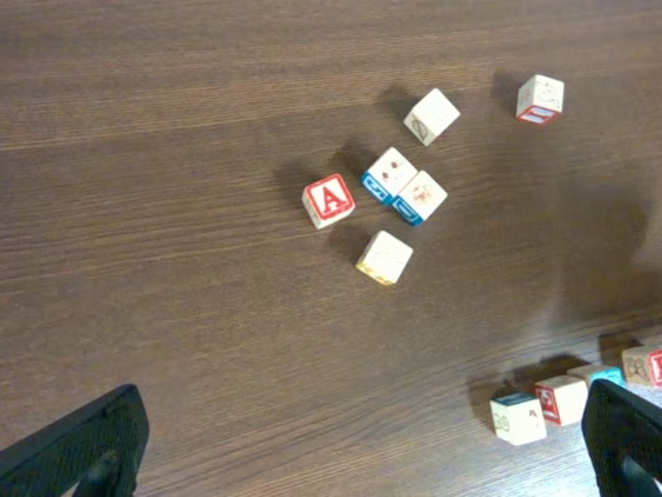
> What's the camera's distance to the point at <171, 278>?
~35.3 cm
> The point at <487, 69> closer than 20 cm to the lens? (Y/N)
N
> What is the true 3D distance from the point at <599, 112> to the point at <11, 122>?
~52.5 cm
